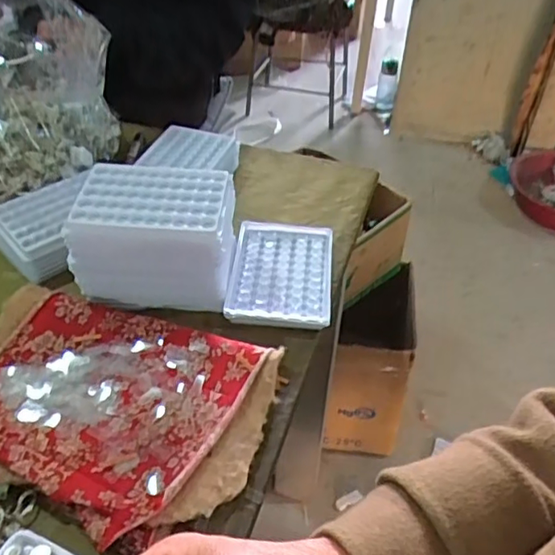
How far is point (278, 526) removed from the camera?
1.114 metres

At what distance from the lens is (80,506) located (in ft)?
1.225

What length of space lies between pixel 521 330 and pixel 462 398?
322 millimetres

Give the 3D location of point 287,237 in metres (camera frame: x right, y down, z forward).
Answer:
(0.010, -0.040, 0.578)

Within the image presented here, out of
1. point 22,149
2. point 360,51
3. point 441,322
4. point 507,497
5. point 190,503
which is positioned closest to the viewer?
point 507,497

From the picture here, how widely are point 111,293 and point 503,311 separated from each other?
127.5cm

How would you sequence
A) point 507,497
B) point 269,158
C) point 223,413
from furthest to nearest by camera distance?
1. point 269,158
2. point 223,413
3. point 507,497

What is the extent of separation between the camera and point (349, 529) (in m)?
0.258

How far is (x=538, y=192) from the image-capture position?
5.929ft

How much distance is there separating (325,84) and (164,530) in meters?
2.042

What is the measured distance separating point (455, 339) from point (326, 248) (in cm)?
101.2

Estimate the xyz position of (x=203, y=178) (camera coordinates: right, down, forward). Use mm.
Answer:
(-63, -84, 490)

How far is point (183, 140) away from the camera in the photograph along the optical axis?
0.677 metres

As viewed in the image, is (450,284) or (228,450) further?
(450,284)

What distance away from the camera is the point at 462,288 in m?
1.571

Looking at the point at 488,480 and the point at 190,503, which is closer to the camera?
the point at 488,480

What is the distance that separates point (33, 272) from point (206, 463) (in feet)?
0.869

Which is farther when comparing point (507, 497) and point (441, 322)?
point (441, 322)

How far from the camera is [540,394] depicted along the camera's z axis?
0.334 meters

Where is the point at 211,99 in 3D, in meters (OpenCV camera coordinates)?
(-0.131, -0.352, 1.136)

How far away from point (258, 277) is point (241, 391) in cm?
13.4

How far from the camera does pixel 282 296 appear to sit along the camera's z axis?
1.704 ft

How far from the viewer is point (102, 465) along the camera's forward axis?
0.394m
